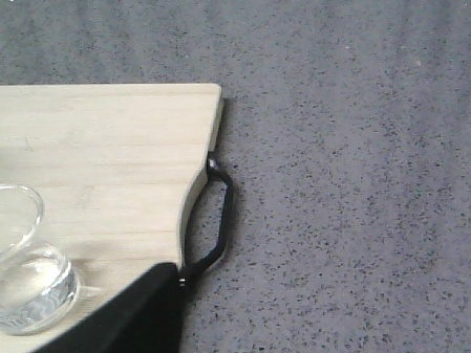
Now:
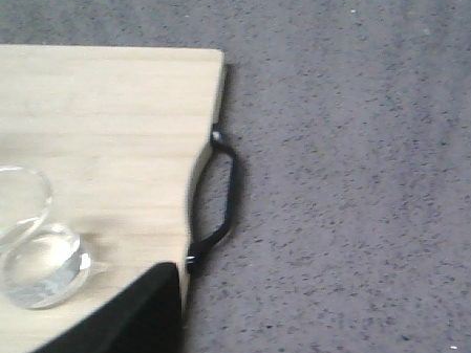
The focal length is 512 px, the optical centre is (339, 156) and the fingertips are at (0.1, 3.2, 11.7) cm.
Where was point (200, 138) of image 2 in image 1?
[196, 165]
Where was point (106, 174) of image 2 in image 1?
[100, 202]
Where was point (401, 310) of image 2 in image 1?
[397, 327]
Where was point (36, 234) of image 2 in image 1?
[26, 258]
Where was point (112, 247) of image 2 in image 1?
[103, 272]
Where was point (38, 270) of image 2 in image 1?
[26, 294]
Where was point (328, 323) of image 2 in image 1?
[323, 342]
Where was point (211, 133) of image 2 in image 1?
[207, 160]
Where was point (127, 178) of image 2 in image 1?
[121, 205]
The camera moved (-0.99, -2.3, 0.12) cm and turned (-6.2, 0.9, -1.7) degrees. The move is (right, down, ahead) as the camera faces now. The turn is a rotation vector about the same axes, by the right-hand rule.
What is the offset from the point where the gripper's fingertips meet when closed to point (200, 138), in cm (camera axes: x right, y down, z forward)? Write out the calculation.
Match in image 1: (196, 165)
Lens distortion: small
Corrected for the turn = (196, 165) rotated by (6.2, -0.9, 1.7) degrees = (187, 105)
Parallax in y = 105 - 138 = -33 px
Pixels from centre = 105 - 156 = -51 px
Depth = (focal length * move down - pixels from centre * move ahead) / parallax = (512 * (-2.3) - (-51) * 0.12) / (-33) = (-1177.6 - (-6.12)) / (-33) = -1171.48 / (-33) = 35.5 cm
Right of the camera = (x - centre x) * depth / focal length = (200 - 339) * 35.5 / 512 = -9.6 cm
Down from the camera = (y - centre y) * depth / focal length = (138 - 156) * 35.5 / 512 = -1.2 cm
Offset = (right, down, depth) - fingertips = (-9.6, -1.2, 35.5) - (0.1, 3.2, 11.7) = (-9.7, -4.4, 23.8) cm
Is that point where the fingertips would close? no
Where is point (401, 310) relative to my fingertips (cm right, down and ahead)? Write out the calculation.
Match in image 1: (397, 327)
Lens distortion: small
Corrected for the turn = (397, 327) rotated by (6.2, -0.9, 1.7) degrees = (383, 269)
Parallax in y = 269 - 310 = -41 px
Pixels from centre = 269 - 156 = 113 px
Depth = (focal length * move down - pixels from centre * move ahead) / parallax = (512 * (-2.3) - 113 * 0.12) / (-41) = (-1177.6 - 13.56) / (-41) = -1191.16 / (-41) = 29.1 cm
Right of the camera = (x - centre x) * depth / focal length = (401 - 339) * 29.1 / 512 = 3.5 cm
Down from the camera = (y - centre y) * depth / focal length = (310 - 156) * 29.1 / 512 = 8.8 cm
Offset = (right, down, depth) - fingertips = (3.5, 8.8, 29.1) - (0.1, 3.2, 11.7) = (3.4, 5.6, 17.4) cm
Is that point where the fingertips would close? no
